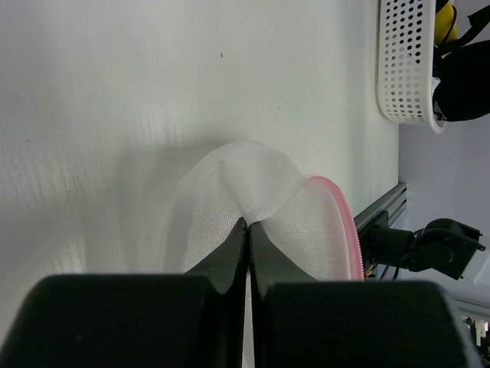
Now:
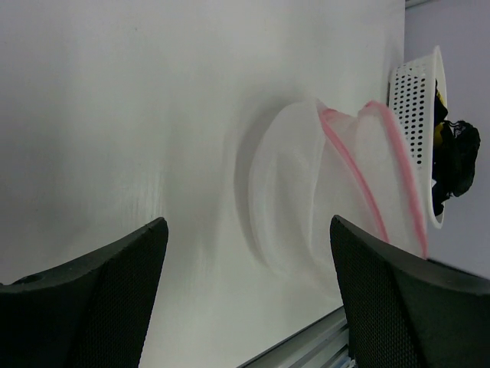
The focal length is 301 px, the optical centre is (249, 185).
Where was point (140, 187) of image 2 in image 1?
[39, 170]
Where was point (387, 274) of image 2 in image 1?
on the gripper
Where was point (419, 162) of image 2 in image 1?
[417, 61]
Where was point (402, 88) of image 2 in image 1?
out of view
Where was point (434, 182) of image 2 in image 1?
[436, 80]
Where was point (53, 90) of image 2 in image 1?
out of view
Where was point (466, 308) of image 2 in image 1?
on the gripper
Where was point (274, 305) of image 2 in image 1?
hidden
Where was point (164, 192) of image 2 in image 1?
[79, 168]
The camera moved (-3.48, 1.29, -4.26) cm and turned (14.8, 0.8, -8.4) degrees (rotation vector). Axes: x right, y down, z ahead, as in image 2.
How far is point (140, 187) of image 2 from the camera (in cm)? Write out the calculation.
In image 1: (39, 170)
Lens distortion: small
With the camera's turn undone = (39, 170) rotated by (-14.8, -0.8, 8.4) degrees = (30, 217)
Shift in x = 30 - 140 = -110 px
Pixels from centre = 30 - 249 = -219 px
Depth = (focal length · move right - pixels from centre · move ahead) / shift = (301 · (-3.48) - (-219) · (-4.26)) / (-110) = (-1047.48 - 932.94) / (-110) = -1980.42 / (-110) = 18.0 cm
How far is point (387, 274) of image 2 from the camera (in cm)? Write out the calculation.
In image 1: it moves with the camera, so can't triangulate
Estimated depth ≈ 8.7 cm
